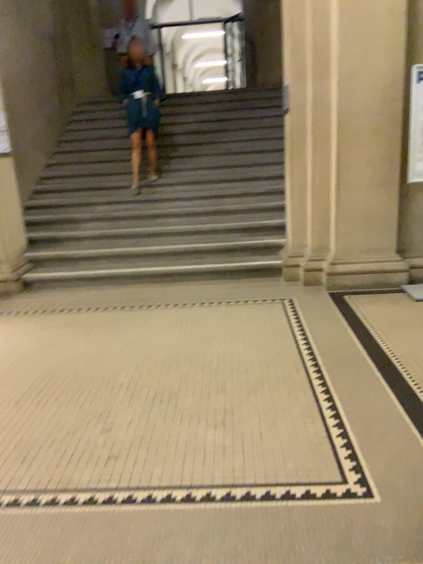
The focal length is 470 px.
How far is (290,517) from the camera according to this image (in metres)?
1.76

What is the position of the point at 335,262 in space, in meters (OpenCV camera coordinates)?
(1.13, -0.12, 4.30)

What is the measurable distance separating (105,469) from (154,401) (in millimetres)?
581

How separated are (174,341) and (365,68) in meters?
2.69

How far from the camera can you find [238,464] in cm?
206

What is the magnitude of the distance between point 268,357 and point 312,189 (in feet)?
6.28

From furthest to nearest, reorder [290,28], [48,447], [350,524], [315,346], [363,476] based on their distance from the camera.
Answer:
1. [290,28]
2. [315,346]
3. [48,447]
4. [363,476]
5. [350,524]

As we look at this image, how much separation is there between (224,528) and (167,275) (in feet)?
11.2

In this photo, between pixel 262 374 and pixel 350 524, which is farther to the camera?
pixel 262 374

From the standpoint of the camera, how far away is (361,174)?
13.4ft

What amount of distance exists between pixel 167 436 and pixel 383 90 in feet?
10.6

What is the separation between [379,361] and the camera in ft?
9.53

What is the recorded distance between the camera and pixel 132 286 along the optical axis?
4.73 metres

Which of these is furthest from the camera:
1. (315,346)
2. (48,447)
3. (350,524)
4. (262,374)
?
(315,346)

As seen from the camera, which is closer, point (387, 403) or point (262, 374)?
point (387, 403)

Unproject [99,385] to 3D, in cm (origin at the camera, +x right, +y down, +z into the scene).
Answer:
(-67, 66, 283)

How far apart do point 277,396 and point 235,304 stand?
1549 millimetres

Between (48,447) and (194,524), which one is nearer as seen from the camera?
(194,524)

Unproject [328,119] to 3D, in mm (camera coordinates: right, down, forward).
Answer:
(1021, -1361, 4094)

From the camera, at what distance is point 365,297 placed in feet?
13.1

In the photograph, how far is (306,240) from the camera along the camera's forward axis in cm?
447

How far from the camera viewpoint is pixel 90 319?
4047 mm

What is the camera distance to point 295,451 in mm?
2119
